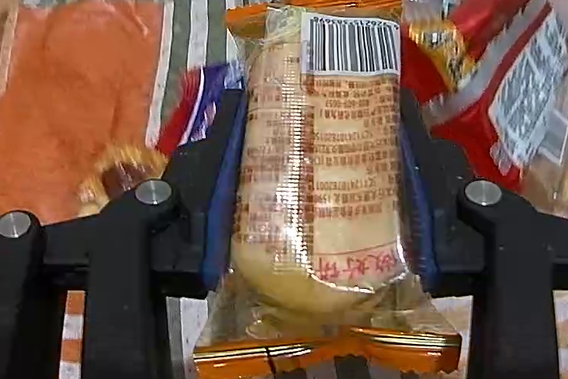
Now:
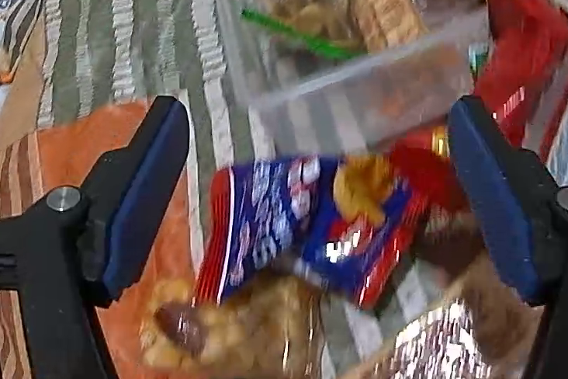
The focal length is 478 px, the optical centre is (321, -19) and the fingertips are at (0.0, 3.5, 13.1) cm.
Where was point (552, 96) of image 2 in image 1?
[512, 33]
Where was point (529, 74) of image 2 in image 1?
[496, 5]
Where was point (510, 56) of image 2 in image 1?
out of view
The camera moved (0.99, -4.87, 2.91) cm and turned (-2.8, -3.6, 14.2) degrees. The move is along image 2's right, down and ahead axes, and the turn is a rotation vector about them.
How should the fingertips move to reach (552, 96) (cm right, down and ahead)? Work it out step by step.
In image 1: (512, 33)
Lens distortion: too large to triangulate
Depth: about 14.9 cm
Right of the camera: about 8.1 cm
Down from the camera: about 4.0 cm
From the fingertips = (right, down, depth) - fingertips = (8.1, 4.0, 14.9) - (0.0, 3.5, 13.1) = (8.1, 0.5, 1.8) cm
Between the fingers? no
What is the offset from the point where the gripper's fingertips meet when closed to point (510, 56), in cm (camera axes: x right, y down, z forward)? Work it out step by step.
In image 1: out of view, so can't triangulate
Depth: about 15.4 cm
Right of the camera: about 6.5 cm
Down from the camera: about 2.6 cm
From the fingertips = (right, down, depth) - fingertips = (6.5, 2.6, 15.4) - (0.0, 3.5, 13.1) = (6.5, -0.9, 2.3) cm
Between the fingers? no
